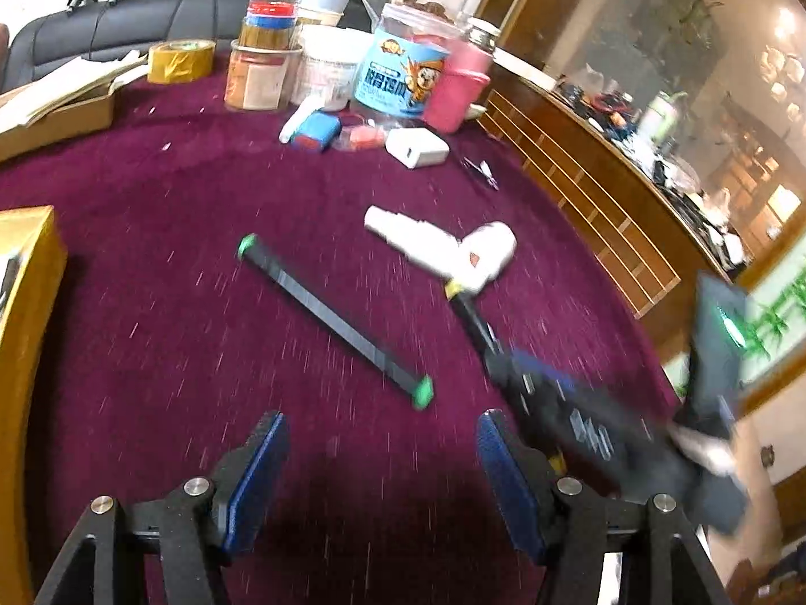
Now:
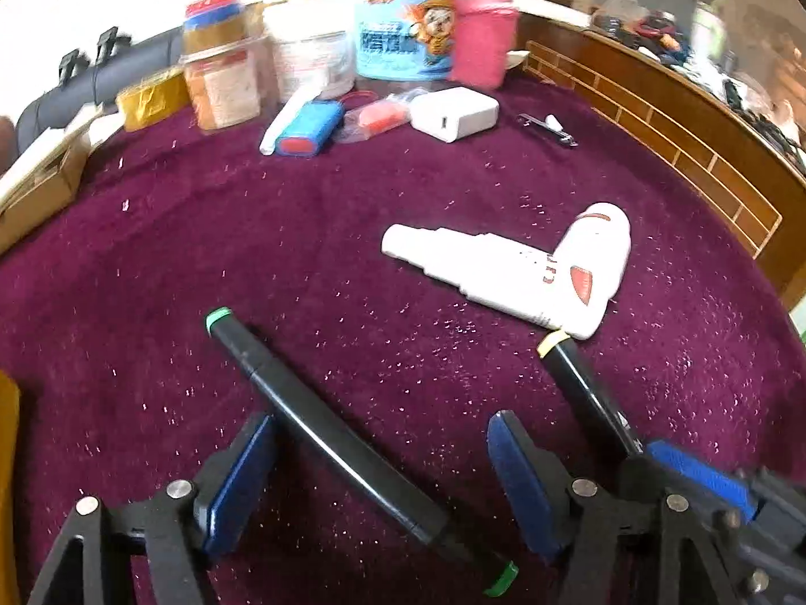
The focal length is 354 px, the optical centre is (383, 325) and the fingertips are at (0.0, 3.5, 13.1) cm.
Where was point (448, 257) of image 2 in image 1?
[402, 233]
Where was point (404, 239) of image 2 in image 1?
[378, 216]
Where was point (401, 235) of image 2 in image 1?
[375, 213]
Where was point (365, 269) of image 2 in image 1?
[349, 231]
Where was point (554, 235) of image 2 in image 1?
[464, 237]
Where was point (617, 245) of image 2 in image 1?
[501, 245]
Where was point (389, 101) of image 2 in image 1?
[372, 127]
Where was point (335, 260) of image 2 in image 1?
[330, 222]
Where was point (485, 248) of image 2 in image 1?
[423, 229]
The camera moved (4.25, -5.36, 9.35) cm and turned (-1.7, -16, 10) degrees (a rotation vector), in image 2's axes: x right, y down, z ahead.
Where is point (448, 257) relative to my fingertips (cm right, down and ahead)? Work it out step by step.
Match in image 1: (402, 233)
Lens distortion: too large to triangulate
Depth by eye ~ 14.2 cm
Right of the camera = (x - centre x) * depth / focal length = (448 - 383) * 14.2 / 354 = 2.6 cm
Down from the camera = (y - centre y) * depth / focal length = (257 - 325) * 14.2 / 354 = -2.7 cm
Offset = (right, down, depth) - fingertips = (2.6, -2.7, 14.2) - (0.0, 3.5, 13.1) = (2.6, -6.2, 1.1) cm
Is that point where the fingertips would close? no
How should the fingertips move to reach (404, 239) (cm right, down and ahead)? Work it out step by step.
Match in image 1: (378, 216)
Lens distortion: small
Without the rotation = (378, 216) rotated by (1.7, 16, -10) degrees = (458, 195)
Parallax in x = 458 - 404 = 54 px
Pixels from centre = 458 - 383 = 75 px
Depth = (focal length * move right - pixels from centre * move ahead) / parallax = (354 * 4.25 - 75 * 9.35) / 54 = (1504.5 - 701.25) / 54 = 803.25 / 54 = 14.9 cm
Right of the camera = (x - centre x) * depth / focal length = (404 - 383) * 14.9 / 354 = 0.9 cm
Down from the camera = (y - centre y) * depth / focal length = (239 - 325) * 14.9 / 354 = -3.6 cm
Offset = (right, down, depth) - fingertips = (0.9, -3.6, 14.9) - (0.0, 3.5, 13.1) = (0.9, -7.1, 1.8) cm
Is that point where the fingertips would close? no
